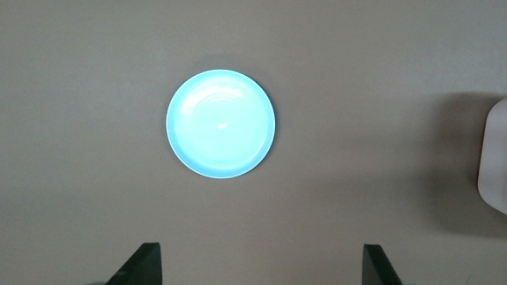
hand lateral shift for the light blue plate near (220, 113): Left: 0.098 m.
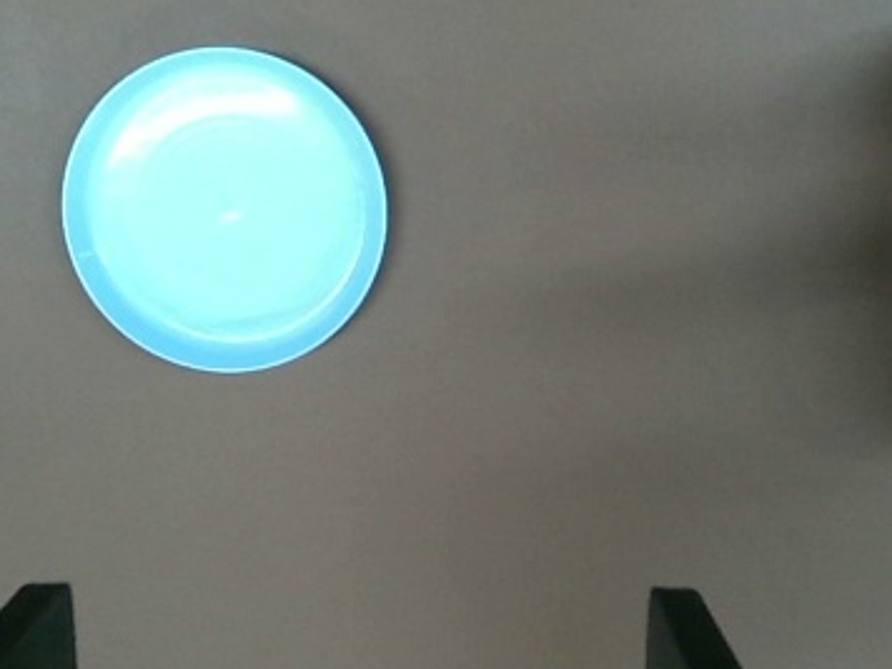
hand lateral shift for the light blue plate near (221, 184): Left: 0.106 m.
